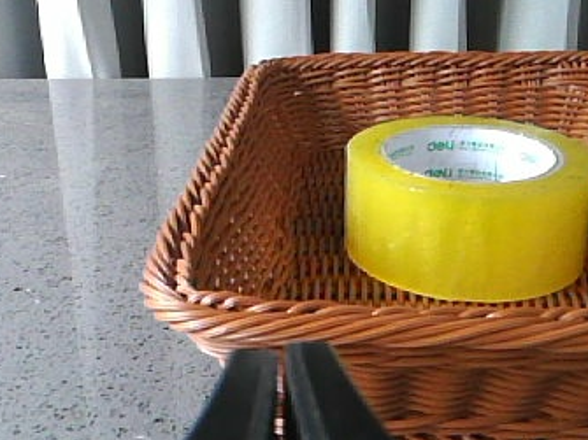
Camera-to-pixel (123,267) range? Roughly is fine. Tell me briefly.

Approximately 428mm.

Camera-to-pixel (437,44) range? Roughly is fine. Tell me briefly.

Approximately 759mm.

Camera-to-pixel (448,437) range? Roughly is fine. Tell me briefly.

Approximately 288mm.

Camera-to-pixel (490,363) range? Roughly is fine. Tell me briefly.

Approximately 251mm.

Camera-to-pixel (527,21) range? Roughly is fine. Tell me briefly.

Approximately 750mm.

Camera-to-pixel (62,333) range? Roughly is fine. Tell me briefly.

Approximately 373mm.

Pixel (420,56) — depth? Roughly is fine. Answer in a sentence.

Its depth is about 541mm.

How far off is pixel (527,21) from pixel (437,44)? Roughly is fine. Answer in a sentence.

The distance is about 80mm.

